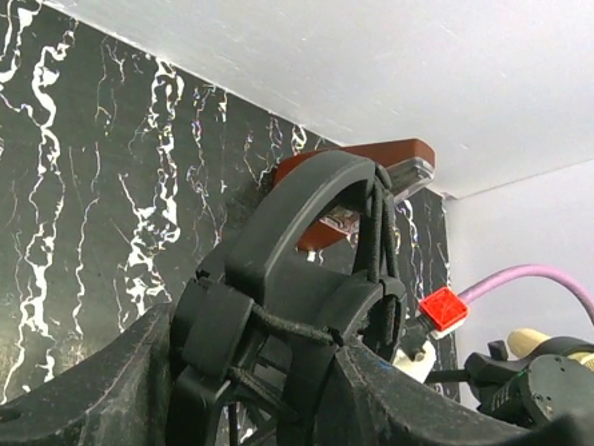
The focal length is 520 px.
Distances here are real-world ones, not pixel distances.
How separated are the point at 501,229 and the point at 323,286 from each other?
2.955 feet

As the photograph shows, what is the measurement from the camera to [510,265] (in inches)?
36.38

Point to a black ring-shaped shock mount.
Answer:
[301, 321]

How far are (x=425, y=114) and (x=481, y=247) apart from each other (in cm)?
33.1

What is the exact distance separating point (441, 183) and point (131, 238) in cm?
62.4

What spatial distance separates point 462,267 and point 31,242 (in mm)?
763

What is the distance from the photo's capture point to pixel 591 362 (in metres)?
0.320

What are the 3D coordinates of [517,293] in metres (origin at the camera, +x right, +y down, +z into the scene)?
(0.367, 0.118, 0.901)

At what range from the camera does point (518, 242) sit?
927 millimetres

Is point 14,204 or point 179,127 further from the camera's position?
point 179,127

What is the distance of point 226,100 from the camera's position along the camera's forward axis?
0.666 meters

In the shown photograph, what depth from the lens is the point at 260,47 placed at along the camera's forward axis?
60.8 centimetres

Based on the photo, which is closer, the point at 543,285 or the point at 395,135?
the point at 395,135

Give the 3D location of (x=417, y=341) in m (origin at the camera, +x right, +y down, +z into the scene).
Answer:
(0.062, 0.062, 0.274)

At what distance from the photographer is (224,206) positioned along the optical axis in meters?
0.621

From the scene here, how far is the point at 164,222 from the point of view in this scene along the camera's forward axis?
0.555m

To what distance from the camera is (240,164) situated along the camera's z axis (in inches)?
25.83

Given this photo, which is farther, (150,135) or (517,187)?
(517,187)
